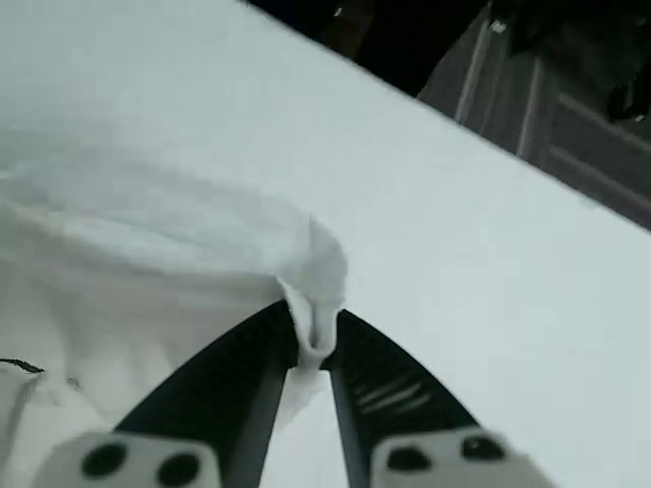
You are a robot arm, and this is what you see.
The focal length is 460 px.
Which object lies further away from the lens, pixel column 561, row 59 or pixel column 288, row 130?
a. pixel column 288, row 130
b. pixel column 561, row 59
b
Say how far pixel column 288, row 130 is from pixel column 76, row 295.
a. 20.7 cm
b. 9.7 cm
a
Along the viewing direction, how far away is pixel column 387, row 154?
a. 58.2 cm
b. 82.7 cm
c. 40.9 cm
c
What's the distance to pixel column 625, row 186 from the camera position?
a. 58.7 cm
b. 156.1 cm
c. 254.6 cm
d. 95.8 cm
b
